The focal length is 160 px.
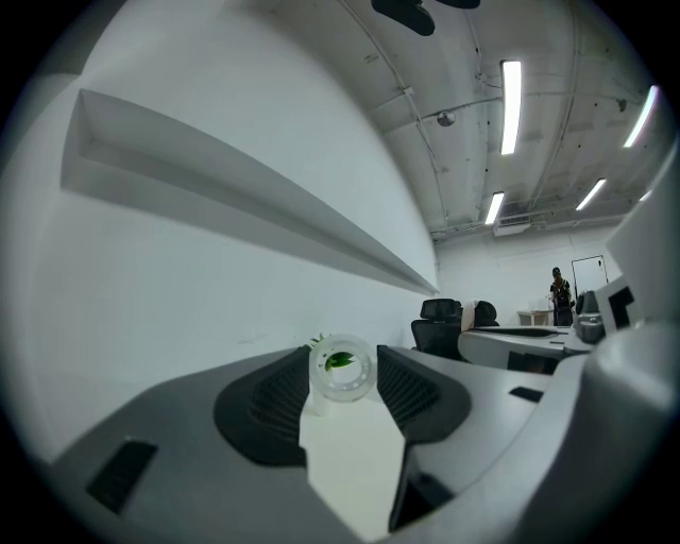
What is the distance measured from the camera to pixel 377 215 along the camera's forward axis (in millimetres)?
863

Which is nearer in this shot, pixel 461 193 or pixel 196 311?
pixel 196 311

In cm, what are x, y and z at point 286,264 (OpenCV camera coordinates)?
(-19.0, -2.8, 54.4)

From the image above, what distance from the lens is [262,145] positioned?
325 millimetres

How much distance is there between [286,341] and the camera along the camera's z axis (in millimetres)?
500

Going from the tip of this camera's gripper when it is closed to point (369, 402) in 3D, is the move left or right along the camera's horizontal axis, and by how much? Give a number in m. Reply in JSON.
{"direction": "right", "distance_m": 0.106}

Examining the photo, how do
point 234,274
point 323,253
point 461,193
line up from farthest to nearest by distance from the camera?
1. point 461,193
2. point 323,253
3. point 234,274

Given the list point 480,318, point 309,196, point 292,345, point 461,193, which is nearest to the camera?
point 309,196

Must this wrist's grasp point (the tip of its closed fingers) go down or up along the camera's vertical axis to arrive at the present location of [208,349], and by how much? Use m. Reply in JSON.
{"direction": "down", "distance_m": 0.140}

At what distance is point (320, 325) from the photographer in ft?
2.077

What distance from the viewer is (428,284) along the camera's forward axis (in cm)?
231.4

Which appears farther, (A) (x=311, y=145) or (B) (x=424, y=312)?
(B) (x=424, y=312)

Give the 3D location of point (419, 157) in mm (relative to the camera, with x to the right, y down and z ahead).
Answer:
(1073, -1567, 1801)

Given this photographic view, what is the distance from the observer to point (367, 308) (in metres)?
0.950

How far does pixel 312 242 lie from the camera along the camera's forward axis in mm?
660

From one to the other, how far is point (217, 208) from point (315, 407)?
70.6 cm

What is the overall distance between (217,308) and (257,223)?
28.2cm

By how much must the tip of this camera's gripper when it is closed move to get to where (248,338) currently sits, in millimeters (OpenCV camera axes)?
(-271, 136, 292)

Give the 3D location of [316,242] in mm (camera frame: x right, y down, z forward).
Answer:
(-105, -125, 676)

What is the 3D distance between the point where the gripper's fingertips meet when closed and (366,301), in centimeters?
86.1

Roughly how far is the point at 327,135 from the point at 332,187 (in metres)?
0.287

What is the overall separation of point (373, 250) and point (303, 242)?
18.60 inches

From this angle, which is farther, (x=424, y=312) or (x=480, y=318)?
(x=424, y=312)

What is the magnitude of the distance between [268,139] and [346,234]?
0.489 meters

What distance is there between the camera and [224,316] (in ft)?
1.187

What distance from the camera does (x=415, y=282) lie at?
2085 millimetres

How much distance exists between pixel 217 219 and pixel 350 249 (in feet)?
2.104
